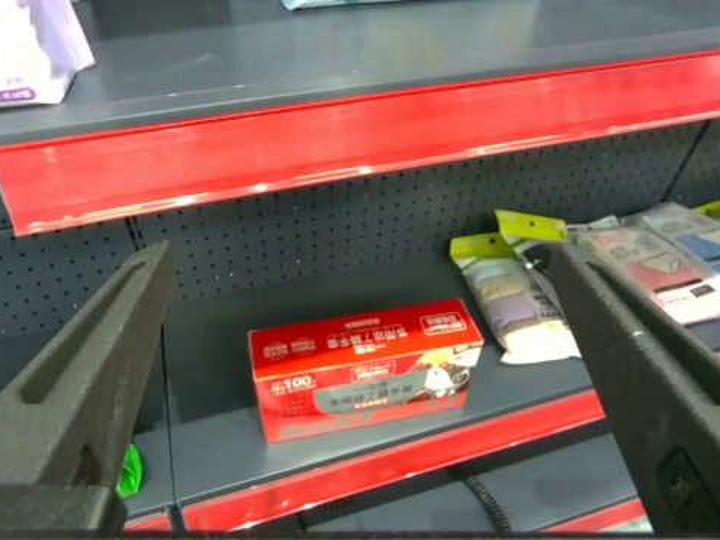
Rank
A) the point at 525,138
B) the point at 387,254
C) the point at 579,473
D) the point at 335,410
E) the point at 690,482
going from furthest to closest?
1. the point at 579,473
2. the point at 387,254
3. the point at 335,410
4. the point at 525,138
5. the point at 690,482

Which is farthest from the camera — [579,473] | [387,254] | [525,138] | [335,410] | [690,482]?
[579,473]

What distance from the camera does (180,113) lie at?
0.23m

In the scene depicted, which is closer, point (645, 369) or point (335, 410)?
point (645, 369)

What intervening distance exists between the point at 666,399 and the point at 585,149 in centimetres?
76.0

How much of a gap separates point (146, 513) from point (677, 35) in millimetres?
595

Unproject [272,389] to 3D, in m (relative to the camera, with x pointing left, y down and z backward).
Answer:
(0.089, 0.118, -0.479)

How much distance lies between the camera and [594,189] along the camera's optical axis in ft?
2.70

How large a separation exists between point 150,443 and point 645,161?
83.4 cm

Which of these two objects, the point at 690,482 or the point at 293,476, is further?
the point at 293,476

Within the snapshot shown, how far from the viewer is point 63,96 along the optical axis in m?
0.24

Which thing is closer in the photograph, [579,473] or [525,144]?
[525,144]

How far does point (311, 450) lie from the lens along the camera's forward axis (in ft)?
1.78

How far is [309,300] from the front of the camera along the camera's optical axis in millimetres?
725

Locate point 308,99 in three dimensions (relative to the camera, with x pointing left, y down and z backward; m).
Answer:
(0.027, -0.085, -0.243)

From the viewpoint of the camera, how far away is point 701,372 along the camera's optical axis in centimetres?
9.1

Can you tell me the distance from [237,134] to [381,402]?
379mm

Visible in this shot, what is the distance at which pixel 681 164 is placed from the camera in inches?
33.17

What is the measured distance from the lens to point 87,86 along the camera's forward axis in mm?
250

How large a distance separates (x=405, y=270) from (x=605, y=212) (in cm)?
36.6

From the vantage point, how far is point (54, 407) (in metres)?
0.07

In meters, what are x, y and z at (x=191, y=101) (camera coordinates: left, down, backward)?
(0.083, -0.082, -0.233)

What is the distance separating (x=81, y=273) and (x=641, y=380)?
68.6 centimetres
